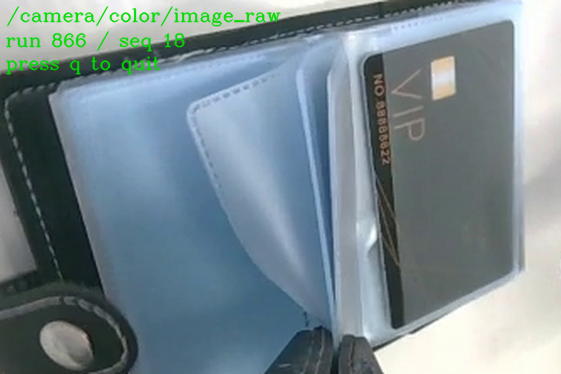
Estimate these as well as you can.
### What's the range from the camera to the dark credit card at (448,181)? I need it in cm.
Approx. 18.4 centimeters

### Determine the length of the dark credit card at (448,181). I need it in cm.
Approx. 7.6 centimeters

